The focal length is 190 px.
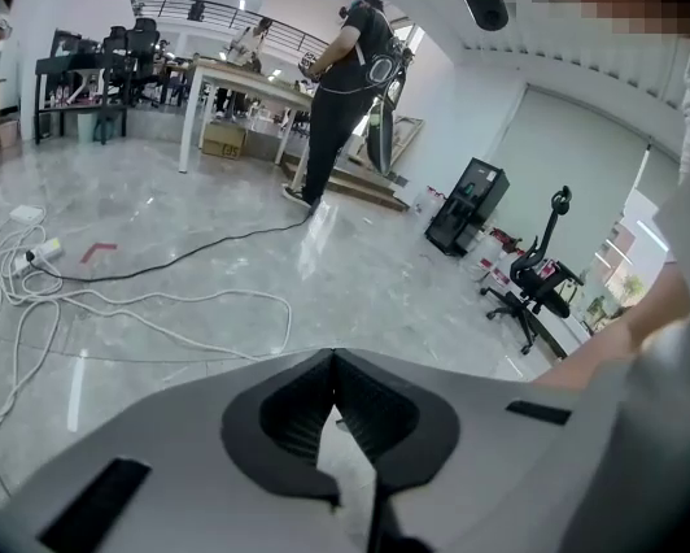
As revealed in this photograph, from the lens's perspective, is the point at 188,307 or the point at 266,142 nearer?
the point at 188,307

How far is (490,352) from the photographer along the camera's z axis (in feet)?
3.380

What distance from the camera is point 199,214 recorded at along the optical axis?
2.622ft

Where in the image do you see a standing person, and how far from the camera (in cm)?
[344, 79], 79.3 cm

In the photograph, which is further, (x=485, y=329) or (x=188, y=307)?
(x=485, y=329)

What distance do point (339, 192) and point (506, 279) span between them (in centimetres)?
201.6

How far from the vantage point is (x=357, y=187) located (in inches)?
92.88

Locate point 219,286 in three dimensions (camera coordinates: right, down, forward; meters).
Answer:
(-0.423, 0.041, 0.597)

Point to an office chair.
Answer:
(540, 281)

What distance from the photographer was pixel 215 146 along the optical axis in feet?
4.774

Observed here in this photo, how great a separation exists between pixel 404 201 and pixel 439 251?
1.456m

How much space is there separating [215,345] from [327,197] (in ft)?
5.546

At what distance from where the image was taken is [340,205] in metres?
1.808

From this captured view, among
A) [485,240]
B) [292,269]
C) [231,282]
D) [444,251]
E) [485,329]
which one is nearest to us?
[231,282]

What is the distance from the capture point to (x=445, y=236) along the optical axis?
210.1 centimetres

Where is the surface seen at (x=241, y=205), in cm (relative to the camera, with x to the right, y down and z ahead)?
(-62.0, -41.9, 103.9)

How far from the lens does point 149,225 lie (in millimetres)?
594

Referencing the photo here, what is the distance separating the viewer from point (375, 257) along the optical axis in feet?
4.182

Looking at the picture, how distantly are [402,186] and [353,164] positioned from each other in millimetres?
961
